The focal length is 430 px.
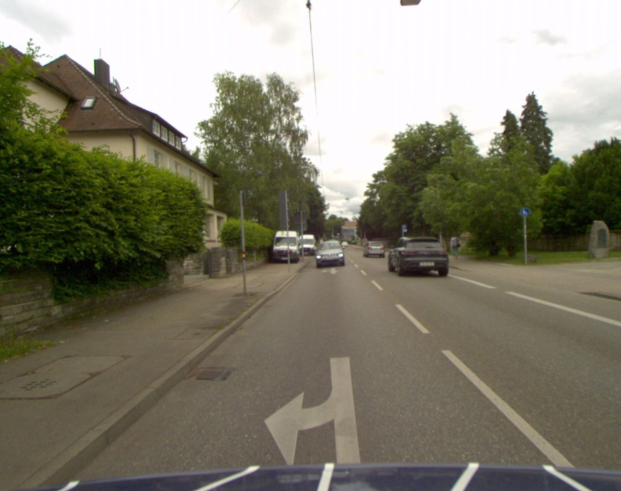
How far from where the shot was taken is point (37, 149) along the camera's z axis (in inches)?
284

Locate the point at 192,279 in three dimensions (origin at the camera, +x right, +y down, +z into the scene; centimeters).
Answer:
(-552, 160, 2051)

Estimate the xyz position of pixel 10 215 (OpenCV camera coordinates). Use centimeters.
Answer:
(-446, -44, 660)

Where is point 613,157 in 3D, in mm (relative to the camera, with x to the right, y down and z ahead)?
(18329, -5295, 24907)

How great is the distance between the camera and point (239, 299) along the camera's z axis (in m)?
12.1

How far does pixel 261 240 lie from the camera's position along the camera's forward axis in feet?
93.7

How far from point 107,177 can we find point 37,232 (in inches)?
76.2

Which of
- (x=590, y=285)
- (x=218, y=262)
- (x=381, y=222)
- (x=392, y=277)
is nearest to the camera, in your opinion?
(x=590, y=285)

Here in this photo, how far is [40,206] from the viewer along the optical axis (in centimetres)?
693

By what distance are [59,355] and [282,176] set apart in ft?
101

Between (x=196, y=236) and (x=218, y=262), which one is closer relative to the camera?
(x=196, y=236)

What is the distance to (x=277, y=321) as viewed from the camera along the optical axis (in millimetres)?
9299

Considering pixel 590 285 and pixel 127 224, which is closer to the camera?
pixel 127 224

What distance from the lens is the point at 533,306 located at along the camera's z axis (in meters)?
8.69

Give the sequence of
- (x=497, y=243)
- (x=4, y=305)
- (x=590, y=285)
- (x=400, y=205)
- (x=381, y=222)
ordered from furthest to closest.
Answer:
(x=381, y=222) → (x=400, y=205) → (x=497, y=243) → (x=590, y=285) → (x=4, y=305)

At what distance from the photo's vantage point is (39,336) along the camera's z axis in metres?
7.73

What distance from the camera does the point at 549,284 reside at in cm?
1270

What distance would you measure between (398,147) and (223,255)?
4333 centimetres

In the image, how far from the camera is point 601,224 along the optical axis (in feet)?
71.9

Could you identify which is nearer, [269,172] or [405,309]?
[405,309]

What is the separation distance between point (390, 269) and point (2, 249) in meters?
15.1

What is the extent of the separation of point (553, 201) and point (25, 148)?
3016 cm

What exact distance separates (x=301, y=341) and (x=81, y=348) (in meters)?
3.46
